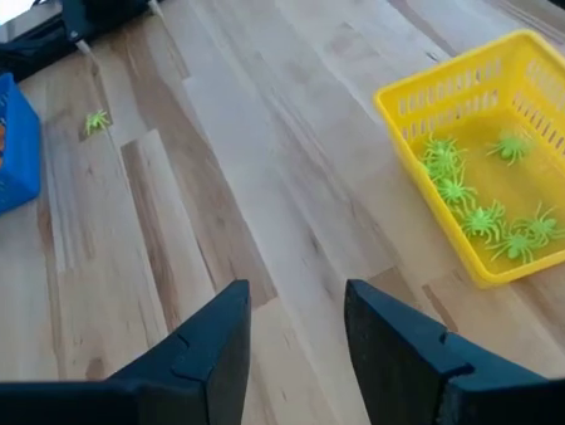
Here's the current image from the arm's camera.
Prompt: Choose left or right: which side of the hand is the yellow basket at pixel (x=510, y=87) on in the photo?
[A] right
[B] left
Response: [A] right

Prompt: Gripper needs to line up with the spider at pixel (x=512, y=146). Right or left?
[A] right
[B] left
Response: [A] right

